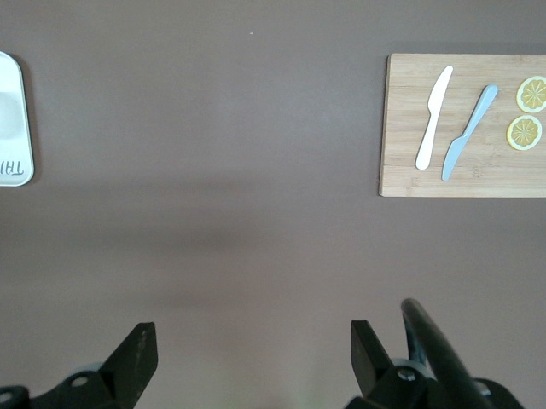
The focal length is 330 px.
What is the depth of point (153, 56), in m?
0.542
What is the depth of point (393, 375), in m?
0.105
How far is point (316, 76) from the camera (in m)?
0.551
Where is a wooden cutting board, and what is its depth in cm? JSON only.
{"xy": [491, 169], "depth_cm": 57.2}
